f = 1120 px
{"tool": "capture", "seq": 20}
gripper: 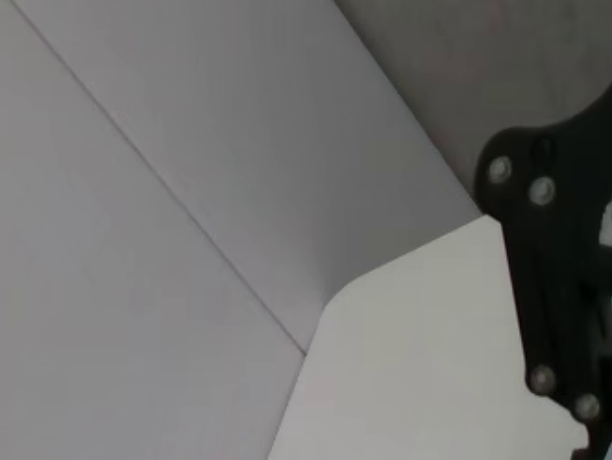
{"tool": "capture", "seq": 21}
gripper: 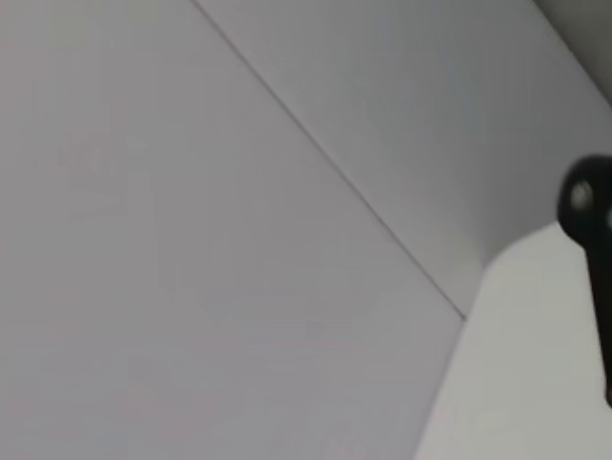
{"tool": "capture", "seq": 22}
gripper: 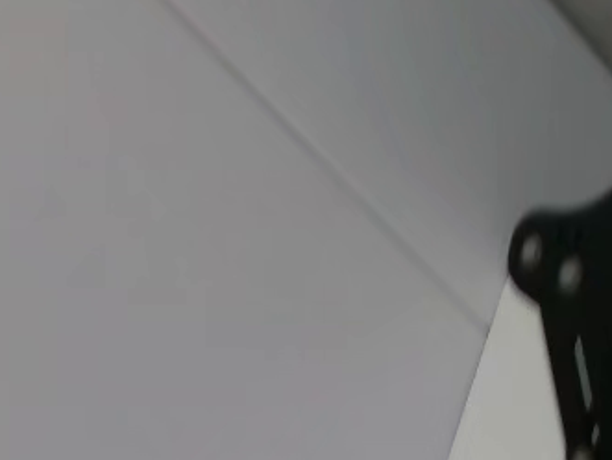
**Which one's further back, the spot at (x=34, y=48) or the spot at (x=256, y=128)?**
spot at (x=256, y=128)

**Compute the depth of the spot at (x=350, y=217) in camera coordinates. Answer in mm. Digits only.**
651

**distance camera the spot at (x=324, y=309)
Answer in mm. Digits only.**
610

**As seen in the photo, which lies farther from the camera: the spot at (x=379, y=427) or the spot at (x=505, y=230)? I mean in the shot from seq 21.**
spot at (x=505, y=230)

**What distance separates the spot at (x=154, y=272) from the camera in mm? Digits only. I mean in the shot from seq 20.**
613

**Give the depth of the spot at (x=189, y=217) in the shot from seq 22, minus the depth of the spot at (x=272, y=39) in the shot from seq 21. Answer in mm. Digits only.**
-95

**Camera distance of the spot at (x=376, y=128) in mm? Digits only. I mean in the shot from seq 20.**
911

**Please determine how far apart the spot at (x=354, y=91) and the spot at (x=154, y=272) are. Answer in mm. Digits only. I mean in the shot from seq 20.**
339

